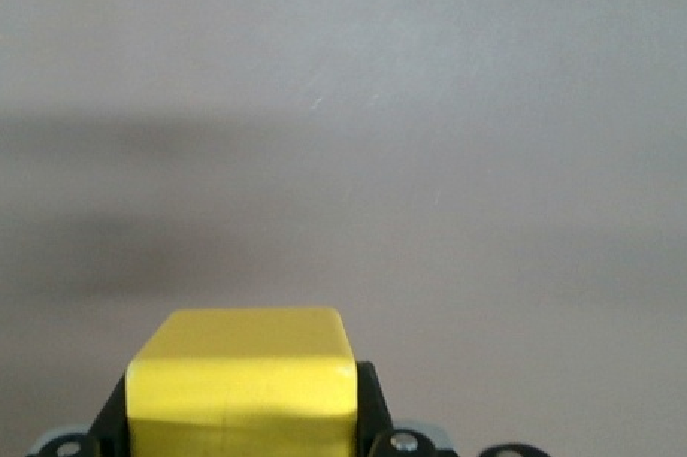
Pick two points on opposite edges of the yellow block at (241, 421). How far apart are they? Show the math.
True size ≈ 5.0 cm
Endpoints: (129, 421), (354, 421)
Size in pixels = 354 - 129 = 225 px
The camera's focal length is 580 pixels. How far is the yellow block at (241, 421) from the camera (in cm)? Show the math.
Distance from the camera = focal length * true size / size in pixels = 580 * 5.0 / 225 = 12.9 cm
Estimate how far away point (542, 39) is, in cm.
38.1
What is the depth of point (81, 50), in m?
0.377
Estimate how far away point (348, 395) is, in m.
0.127
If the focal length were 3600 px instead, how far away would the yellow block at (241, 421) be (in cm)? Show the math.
Distance from the camera = focal length * true size / size in pixels = 3600 * 5.0 / 225 = 80.0 cm
